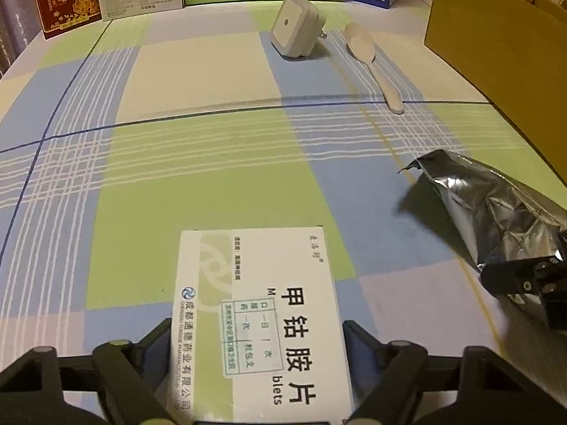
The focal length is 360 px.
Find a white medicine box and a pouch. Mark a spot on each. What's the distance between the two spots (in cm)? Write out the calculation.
White medicine box: at (268, 281), depth ≈ 15.2 cm
Pouch: at (495, 204), depth ≈ 16.3 cm
Offset in the image plane ≈ 13.0 cm
Depth offset = 16.3 − 15.2 = 1.1 cm
Distance = √(offset in the image plane² + depth offset²) = √(13.0² + 1.1²) = 13.0 cm
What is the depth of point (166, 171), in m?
0.237
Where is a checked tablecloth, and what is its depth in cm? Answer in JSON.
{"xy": [184, 162], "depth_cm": 24.4}
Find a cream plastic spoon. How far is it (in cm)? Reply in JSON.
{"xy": [368, 58], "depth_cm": 35.0}
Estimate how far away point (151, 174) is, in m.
0.236
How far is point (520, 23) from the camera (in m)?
0.225
